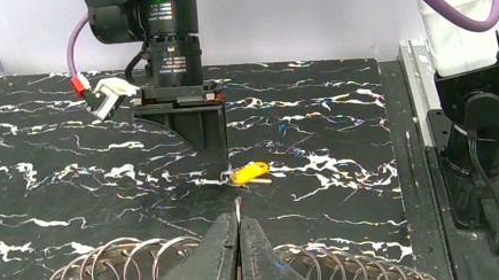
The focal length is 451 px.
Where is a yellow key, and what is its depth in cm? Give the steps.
Location: (250, 171)
Edges: (232, 181), (268, 163)
Size in pixels = √((268 − 232)² + (181 − 163)²) = 40 px
Real size ≈ 5.2 cm
Depth = focal length × real size ÷ size in pixels = 451 × 5.2 ÷ 40 = 58.6 cm
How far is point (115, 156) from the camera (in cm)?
61.7
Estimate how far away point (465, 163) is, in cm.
50.4
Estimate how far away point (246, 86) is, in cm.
70.7
